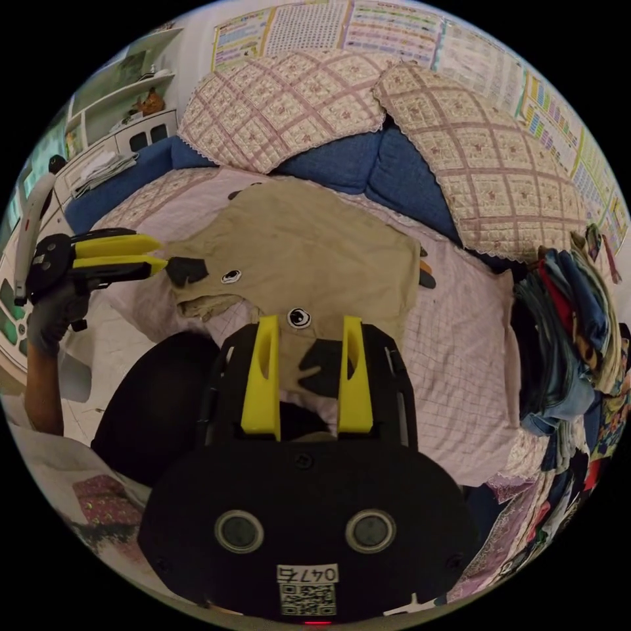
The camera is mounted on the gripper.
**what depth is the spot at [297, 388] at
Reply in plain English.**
It's 0.252 meters away.

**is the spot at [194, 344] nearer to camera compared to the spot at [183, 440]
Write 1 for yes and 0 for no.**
0

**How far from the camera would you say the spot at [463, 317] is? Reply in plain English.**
Maybe 0.361 meters.

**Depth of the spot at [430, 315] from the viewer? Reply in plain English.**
Estimated at 0.346 meters.

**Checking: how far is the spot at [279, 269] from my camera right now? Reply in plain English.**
Depth: 0.330 meters.

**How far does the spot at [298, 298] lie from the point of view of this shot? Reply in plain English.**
Looks like 0.309 meters.

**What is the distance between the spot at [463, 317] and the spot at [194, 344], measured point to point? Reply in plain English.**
Somewhere around 0.554 meters.

